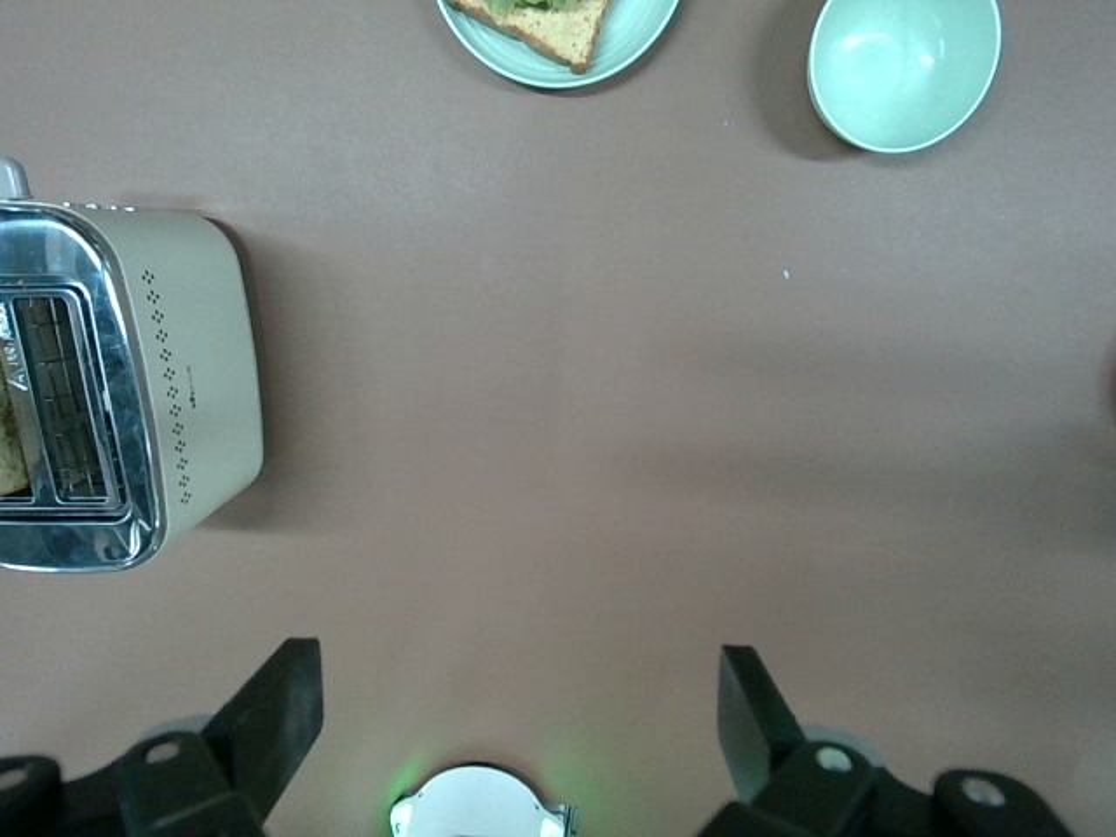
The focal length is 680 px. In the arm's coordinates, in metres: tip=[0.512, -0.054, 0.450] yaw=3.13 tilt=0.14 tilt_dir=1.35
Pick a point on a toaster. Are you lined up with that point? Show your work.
Toaster: pixel (129, 382)
Spot straight below the gripper: (566, 380)
Gap right in the picture ~ -0.278 m
Gap up in the picture ~ 0.031 m
Picture right, in the arm's axes = (cos(yaw), sin(yaw)) = (cos(3.13), sin(3.13)) = (-1.000, 0.012)
Picture up, in the arm's axes = (-sin(yaw), cos(yaw)) = (-0.012, -1.000)
Move = gap right * picture right + gap up * picture up = -0.278 * (-1.000, 0.012) + 0.031 * (-0.012, -1.000) = (0.278, -0.034) m
New position = tip + move = (0.512, -0.054) + (0.278, -0.034) = (0.790, -0.088) m
Distance to move = sqrt(0.278**2 + (-0.034)**2) = 0.280 m
Lined up (within 0.02 m)? 0.280 >= 0.02, so no
